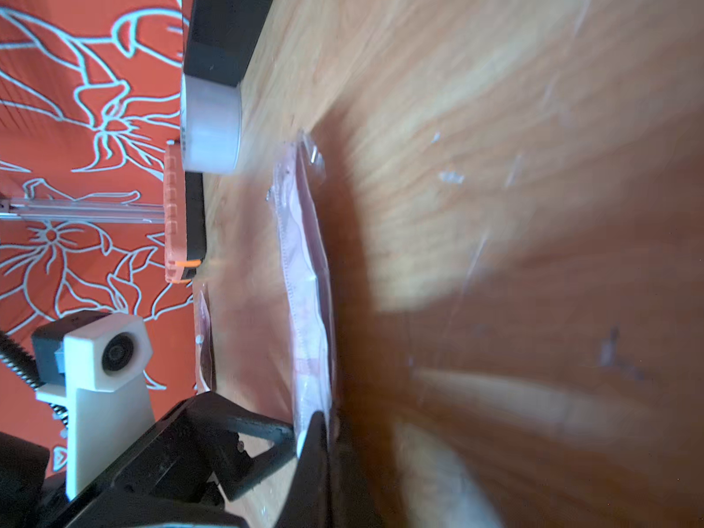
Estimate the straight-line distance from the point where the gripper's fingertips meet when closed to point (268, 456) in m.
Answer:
0.112

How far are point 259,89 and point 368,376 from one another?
20.9 centimetres

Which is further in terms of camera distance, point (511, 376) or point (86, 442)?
point (86, 442)

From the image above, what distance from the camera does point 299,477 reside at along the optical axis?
0.069 metres

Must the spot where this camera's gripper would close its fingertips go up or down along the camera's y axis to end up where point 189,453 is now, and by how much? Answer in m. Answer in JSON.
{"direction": "down", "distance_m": 0.059}

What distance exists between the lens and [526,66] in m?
0.065

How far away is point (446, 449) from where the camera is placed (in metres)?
0.087

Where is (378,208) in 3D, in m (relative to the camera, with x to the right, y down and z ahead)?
(0.009, -0.019, 0.108)

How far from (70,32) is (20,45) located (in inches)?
2.47

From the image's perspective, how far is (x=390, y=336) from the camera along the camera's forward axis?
0.343 feet

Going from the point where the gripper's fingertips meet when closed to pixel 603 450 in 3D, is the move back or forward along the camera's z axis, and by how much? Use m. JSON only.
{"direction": "back", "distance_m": 0.038}

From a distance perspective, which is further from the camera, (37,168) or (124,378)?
(37,168)

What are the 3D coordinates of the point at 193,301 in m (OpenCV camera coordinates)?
(-0.414, 0.089, 0.737)

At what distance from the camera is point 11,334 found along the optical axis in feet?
1.800

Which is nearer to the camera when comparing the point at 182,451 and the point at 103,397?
the point at 103,397

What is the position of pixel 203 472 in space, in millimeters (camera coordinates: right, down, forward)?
(-92, 119, 177)

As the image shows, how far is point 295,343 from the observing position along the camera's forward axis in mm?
121

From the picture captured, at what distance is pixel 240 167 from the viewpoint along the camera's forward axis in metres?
0.274

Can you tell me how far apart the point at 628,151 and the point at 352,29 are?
10.5 centimetres

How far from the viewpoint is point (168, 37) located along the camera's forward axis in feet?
1.065

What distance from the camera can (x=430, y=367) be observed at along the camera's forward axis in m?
0.090

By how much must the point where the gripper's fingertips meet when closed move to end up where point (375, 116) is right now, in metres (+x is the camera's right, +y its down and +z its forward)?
(0.015, -0.098, 0.010)

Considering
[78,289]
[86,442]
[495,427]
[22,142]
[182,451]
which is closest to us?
[495,427]

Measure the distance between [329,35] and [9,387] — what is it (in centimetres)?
83.6

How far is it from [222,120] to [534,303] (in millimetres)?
280

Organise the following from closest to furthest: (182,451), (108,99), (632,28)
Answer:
1. (632,28)
2. (182,451)
3. (108,99)

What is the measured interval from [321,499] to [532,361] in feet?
0.174
